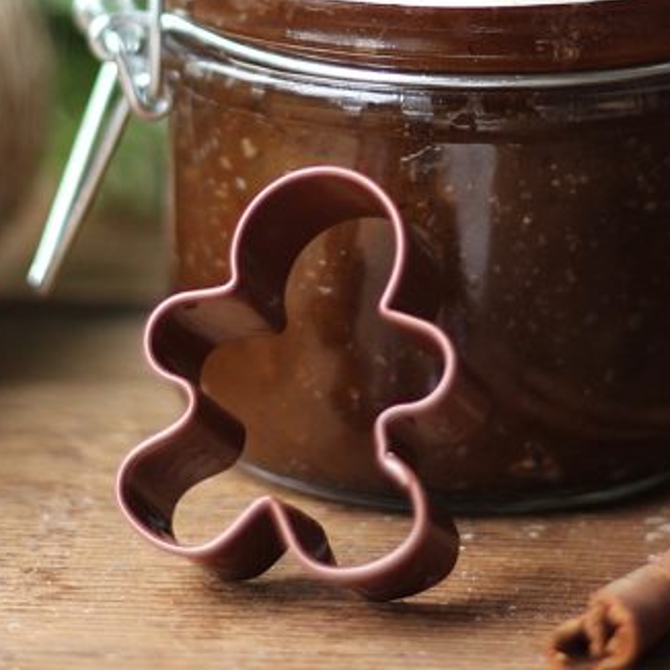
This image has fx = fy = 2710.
the brown cookie cutter at (225, 434) - width = 4.7 centimetres
sensor-to-brown cookie cutter at (225, 434) distance = 44.6 centimetres
the metal wire bail clasp at (122, 60) range from camera = 46.6 centimetres
